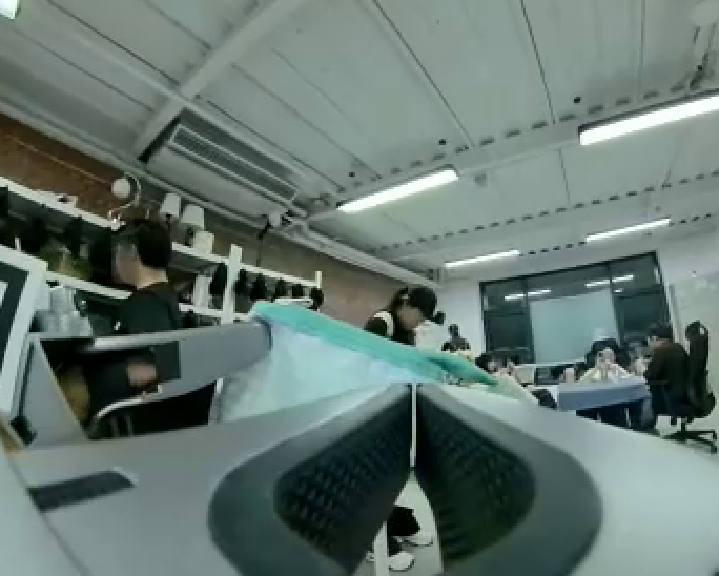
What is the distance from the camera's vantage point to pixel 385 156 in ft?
9.347

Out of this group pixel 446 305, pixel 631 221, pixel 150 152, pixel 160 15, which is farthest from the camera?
pixel 446 305

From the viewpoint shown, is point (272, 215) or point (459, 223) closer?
point (272, 215)

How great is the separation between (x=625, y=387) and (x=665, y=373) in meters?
0.486

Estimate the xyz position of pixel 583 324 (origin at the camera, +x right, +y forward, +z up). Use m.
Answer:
(3.455, 4.302, -0.701)

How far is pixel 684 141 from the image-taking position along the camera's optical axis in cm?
200.0

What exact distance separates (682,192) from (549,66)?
3.114m

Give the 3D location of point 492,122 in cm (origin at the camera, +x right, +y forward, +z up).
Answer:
(108.6, 224.1, 135.2)

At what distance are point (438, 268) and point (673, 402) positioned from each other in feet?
12.345

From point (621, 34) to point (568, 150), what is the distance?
1.349 meters

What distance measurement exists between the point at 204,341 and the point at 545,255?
5.232m

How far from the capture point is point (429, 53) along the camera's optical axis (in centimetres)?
165.9

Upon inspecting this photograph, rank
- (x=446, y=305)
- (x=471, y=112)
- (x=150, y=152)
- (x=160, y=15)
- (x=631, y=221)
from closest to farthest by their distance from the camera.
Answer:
(x=160, y=15), (x=471, y=112), (x=150, y=152), (x=631, y=221), (x=446, y=305)

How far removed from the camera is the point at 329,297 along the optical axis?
444.2cm

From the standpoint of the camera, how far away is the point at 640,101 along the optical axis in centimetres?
166.6

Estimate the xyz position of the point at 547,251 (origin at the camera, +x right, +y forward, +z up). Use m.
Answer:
(2.927, 4.423, 0.503)

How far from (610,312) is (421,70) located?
4609 millimetres

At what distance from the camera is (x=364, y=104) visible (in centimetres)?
217.7

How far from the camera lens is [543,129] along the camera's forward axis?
85.14 inches

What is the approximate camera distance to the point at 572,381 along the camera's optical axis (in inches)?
100.84

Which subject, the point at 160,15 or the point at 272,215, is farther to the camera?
the point at 272,215

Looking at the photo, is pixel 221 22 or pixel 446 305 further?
pixel 446 305

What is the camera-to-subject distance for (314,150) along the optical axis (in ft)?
9.207
